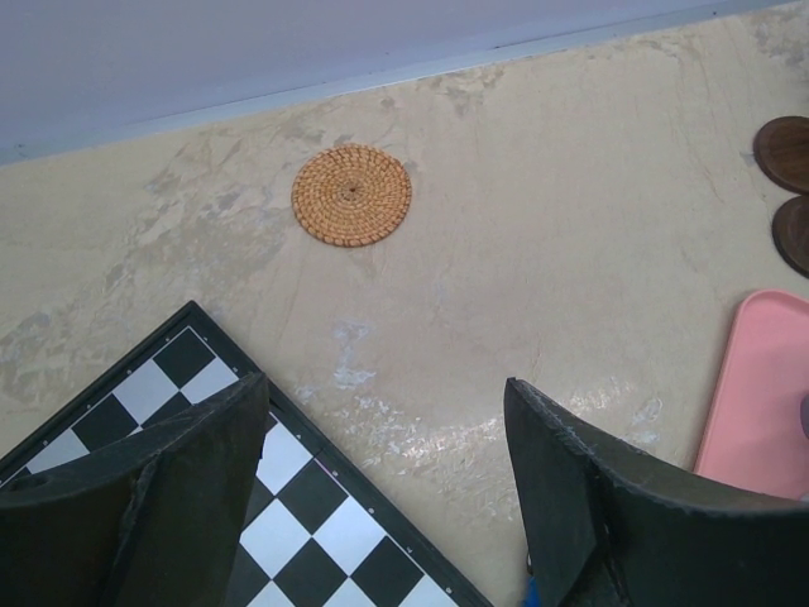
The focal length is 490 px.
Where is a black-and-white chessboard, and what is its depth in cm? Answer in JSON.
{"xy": [324, 540], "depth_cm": 32.6}
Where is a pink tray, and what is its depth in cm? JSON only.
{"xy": [754, 449], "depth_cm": 37.0}
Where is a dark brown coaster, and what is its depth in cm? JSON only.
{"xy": [781, 139], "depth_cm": 47.3}
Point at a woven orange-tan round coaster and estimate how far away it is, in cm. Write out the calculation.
Location: (352, 192)
Opposite edges: (292, 195), (411, 195)
Apparent span = 411 - 292 = 119 px
Physical span ~ 10.7 cm
Depth = focal length * physical span / apparent span = 490 * 10.7 / 119 = 44.1 cm
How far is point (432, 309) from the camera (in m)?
0.409
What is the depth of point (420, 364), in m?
0.392
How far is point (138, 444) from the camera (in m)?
0.090
